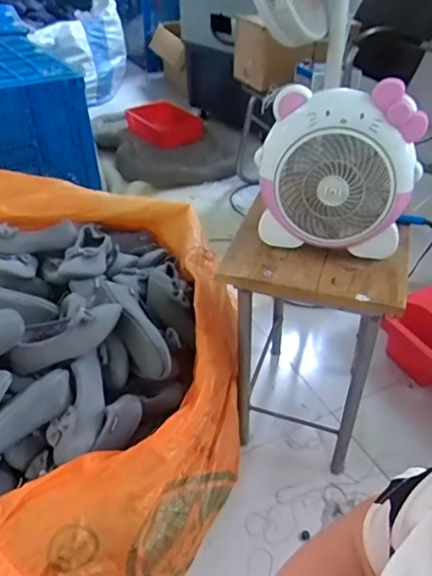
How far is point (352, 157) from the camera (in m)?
0.794
